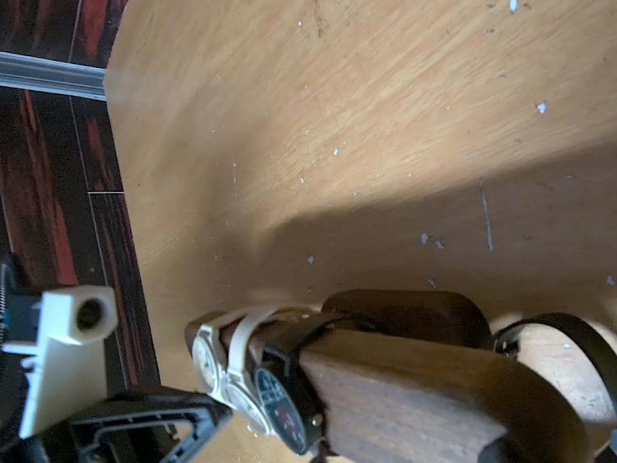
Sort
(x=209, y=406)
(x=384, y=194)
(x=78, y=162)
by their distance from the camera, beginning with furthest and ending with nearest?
(x=78, y=162)
(x=209, y=406)
(x=384, y=194)

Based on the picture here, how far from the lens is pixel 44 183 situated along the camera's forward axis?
31.45 inches

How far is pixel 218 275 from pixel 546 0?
0.396m

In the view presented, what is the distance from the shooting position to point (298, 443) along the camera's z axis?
14.8 cm

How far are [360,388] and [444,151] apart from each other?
0.120 m

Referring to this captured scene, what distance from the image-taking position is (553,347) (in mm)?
144

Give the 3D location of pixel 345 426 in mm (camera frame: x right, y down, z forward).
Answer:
(14, 65, 131)

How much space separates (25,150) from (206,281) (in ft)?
1.617

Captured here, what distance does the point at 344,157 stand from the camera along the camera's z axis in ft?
0.836

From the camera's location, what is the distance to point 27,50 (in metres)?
0.768

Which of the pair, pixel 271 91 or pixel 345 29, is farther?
pixel 271 91

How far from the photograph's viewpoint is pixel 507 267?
0.160 meters

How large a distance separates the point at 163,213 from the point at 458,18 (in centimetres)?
51.2

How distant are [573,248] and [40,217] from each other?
33.42 inches

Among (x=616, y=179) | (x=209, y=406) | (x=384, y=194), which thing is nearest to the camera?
(x=616, y=179)

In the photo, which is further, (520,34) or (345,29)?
(345,29)

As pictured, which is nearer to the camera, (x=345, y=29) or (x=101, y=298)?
(x=345, y=29)

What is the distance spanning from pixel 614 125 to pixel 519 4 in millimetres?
64

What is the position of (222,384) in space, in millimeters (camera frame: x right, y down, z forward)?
(-44, 80, 224)

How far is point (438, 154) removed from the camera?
190 millimetres

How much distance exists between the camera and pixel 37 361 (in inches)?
10.53

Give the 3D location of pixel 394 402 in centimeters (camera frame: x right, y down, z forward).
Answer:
(2.6, 4.8, 10.7)

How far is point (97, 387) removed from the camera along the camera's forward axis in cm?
28.2
